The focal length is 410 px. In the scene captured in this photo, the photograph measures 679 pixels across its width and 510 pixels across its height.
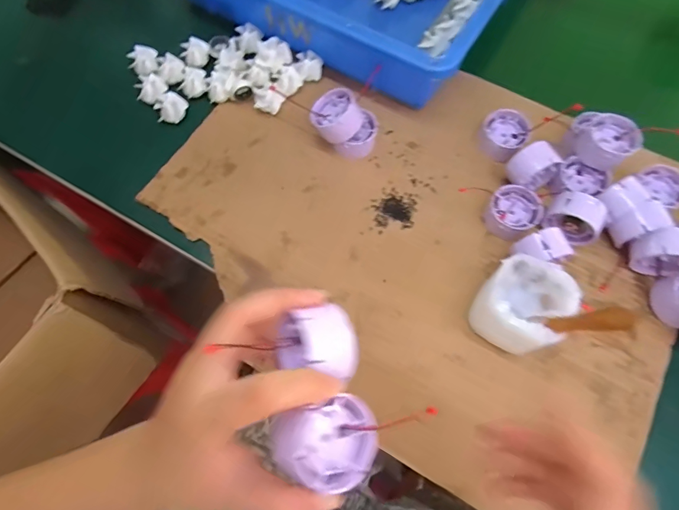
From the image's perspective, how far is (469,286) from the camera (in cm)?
37.4

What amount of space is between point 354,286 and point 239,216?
5.33 inches

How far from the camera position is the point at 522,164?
382 mm

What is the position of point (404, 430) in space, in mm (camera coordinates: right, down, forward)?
(54, 146, 338)

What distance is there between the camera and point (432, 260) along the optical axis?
389mm

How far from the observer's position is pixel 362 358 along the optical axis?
14.03 inches

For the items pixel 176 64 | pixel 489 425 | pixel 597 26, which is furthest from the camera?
pixel 597 26

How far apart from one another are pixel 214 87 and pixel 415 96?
0.22 metres

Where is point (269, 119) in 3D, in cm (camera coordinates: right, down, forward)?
(-7.8, -15.1, 45.4)

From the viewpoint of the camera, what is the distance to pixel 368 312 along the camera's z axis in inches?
14.67

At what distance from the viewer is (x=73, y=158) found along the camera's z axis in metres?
0.72

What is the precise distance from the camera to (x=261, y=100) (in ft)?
1.42

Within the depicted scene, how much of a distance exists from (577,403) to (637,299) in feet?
0.38

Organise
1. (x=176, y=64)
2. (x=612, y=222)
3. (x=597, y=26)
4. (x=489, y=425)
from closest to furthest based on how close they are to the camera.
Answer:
(x=489, y=425)
(x=612, y=222)
(x=176, y=64)
(x=597, y=26)

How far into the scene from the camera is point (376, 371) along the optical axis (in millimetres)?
353

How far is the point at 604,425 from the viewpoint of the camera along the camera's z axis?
0.33m

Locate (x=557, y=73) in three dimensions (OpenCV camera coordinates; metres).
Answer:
(0.533, -0.443, 0.993)

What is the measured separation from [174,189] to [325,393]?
304 mm

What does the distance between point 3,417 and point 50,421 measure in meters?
0.04

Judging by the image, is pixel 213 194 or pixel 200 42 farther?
pixel 200 42

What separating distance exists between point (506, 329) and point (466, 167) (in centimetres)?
19.1

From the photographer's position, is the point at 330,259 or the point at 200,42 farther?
the point at 200,42

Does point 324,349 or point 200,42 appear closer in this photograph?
point 324,349
